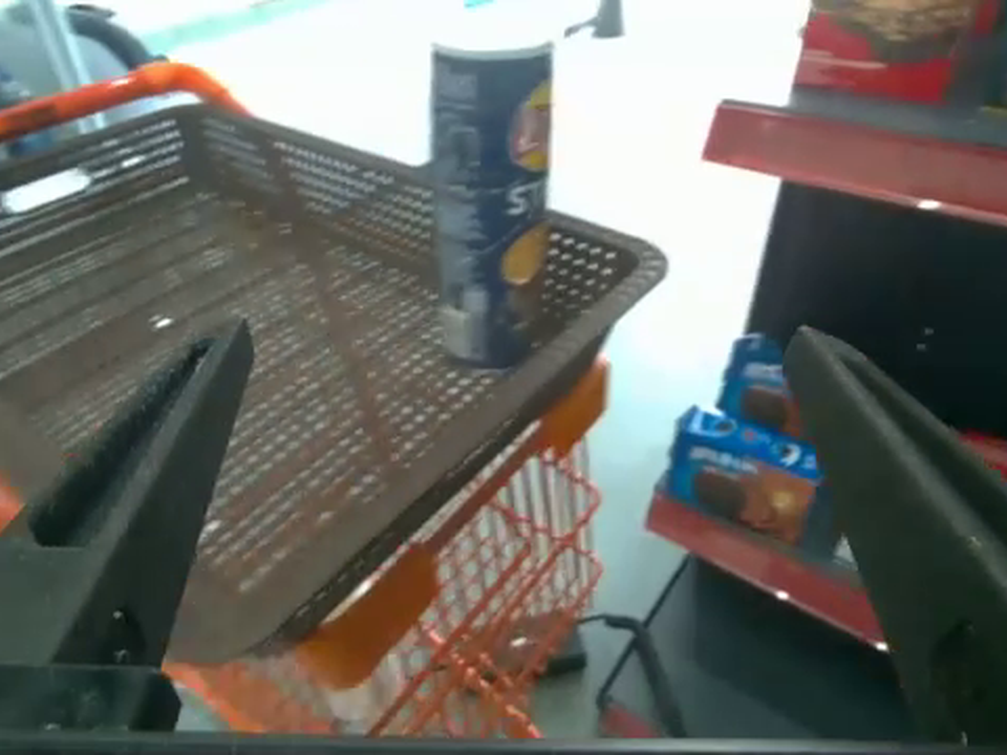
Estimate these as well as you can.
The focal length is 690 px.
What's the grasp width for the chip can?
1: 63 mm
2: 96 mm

1

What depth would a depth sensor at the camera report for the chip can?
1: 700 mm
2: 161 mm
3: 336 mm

3

